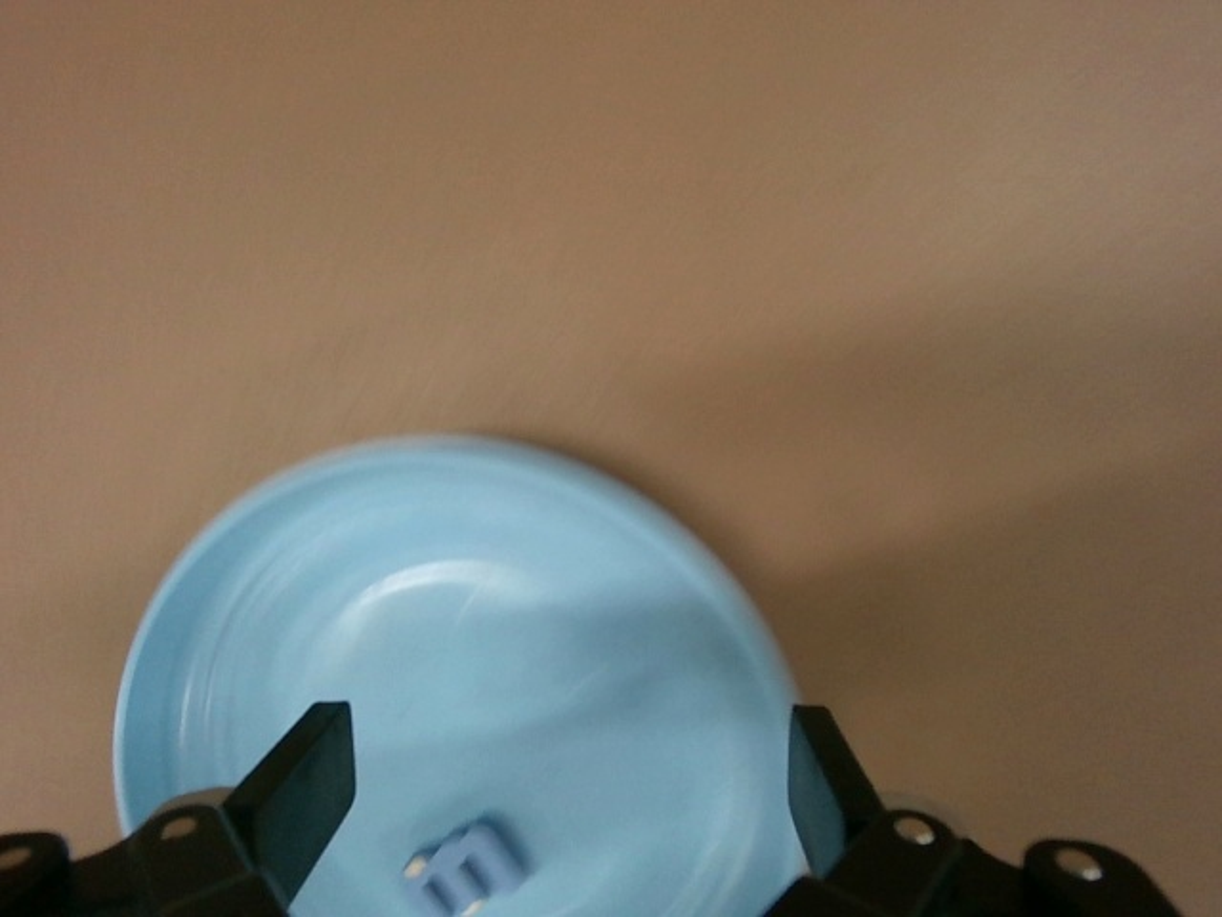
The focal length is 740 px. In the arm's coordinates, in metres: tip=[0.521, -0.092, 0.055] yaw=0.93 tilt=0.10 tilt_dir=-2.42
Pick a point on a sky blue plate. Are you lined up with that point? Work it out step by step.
Sky blue plate: pixel (461, 633)
Going straight down, the gripper lands at: (600, 665)
Gap right in the image ~ -0.042 m
Gap up in the image ~ 0.008 m
Image right, in the arm's axes = (cos(yaw), sin(yaw)) = (cos(0.93), sin(0.93)) = (0.598, 0.802)
Image up, in the arm's axes = (-sin(yaw), cos(yaw)) = (-0.802, 0.598)
Move = gap right * image right + gap up * image up = -0.042 * (0.598, 0.802) + 0.008 * (-0.802, 0.598) = (-0.032, -0.029) m
Goal = tip + move = (0.521, -0.092) + (-0.032, -0.029) = (0.489, -0.121) m
Distance to move = sqrt((-0.032)**2 + (-0.029)**2) = 0.043 m
Lined up (within 0.02 m)? 0.043 >= 0.02, so no
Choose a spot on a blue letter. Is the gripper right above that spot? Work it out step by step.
Blue letter: pixel (463, 870)
Going straight down, the gripper lands at: (600, 665)
Gap right in the image ~ -0.043 m
Gap up in the image ~ -0.063 m
Image right, in the arm's axes = (cos(yaw), sin(yaw)) = (cos(0.93), sin(0.93)) = (0.598, 0.802)
Image up, in the arm's axes = (-sin(yaw), cos(yaw)) = (-0.802, 0.598)
Move = gap right * image right + gap up * image up = -0.043 * (0.598, 0.802) + (-0.063) * (-0.802, 0.598) = (0.025, -0.072) m
Goal = tip + move = (0.521, -0.092) + (0.025, -0.072) = (0.546, -0.164) m
Distance to move = sqrt(0.025**2 + (-0.072)**2) = 0.076 m
Lined up (within 0.02 m)? 0.076 >= 0.02, so no
